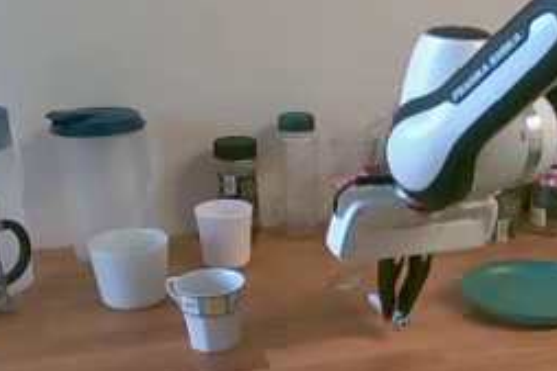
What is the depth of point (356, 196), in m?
0.92
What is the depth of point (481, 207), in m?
0.98
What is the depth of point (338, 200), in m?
0.92
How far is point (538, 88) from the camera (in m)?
0.69
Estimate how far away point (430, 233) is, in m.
0.98
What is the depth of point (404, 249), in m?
0.98
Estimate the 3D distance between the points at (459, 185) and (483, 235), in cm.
25.7
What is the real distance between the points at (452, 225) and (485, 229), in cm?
4.7
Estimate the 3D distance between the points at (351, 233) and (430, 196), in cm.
17.2
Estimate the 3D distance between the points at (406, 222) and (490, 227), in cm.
10.9
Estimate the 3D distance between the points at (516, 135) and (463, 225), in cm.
20.5
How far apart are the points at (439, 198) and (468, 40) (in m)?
0.17
